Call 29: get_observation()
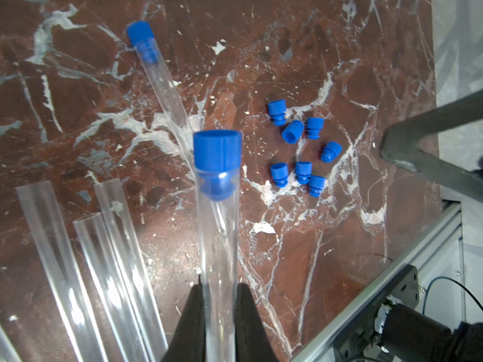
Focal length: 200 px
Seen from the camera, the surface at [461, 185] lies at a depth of 111 mm.
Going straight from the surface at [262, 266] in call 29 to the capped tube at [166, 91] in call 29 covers 173 mm.
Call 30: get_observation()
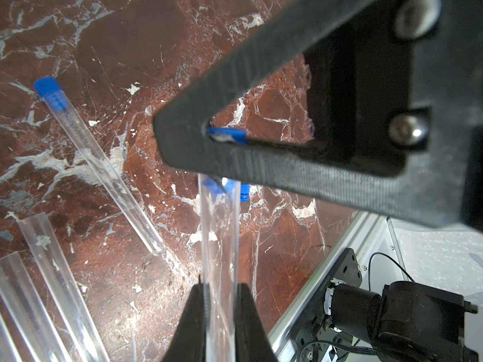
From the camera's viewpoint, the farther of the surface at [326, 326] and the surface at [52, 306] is the surface at [326, 326].
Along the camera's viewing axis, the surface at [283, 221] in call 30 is 308 mm out.
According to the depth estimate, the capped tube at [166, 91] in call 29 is 147 mm from the camera.
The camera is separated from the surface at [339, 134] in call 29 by 258 mm.
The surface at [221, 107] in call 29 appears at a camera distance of 173 mm.
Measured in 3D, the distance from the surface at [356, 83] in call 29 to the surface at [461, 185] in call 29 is 198 mm.
